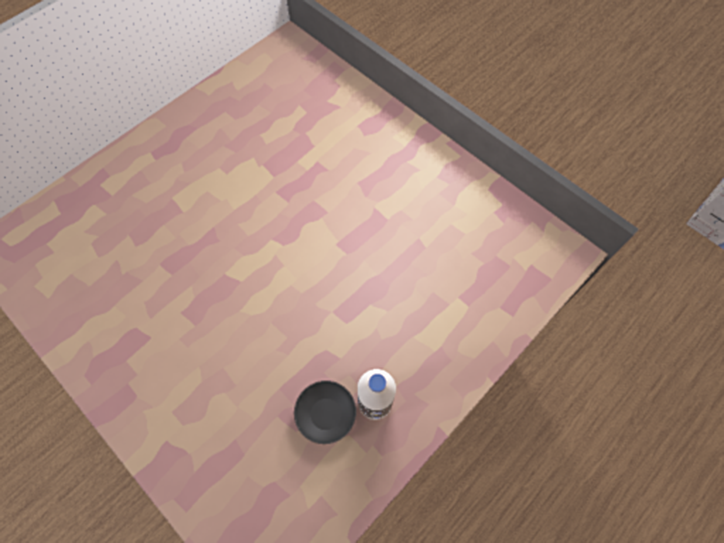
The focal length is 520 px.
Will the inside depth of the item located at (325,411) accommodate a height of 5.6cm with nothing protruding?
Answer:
No
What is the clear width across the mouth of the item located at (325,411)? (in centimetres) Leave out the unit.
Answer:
11.4
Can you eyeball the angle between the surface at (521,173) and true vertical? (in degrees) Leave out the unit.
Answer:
0
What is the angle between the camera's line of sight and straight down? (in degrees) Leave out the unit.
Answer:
25
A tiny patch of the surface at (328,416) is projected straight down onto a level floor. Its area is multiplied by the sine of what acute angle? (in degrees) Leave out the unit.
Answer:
90
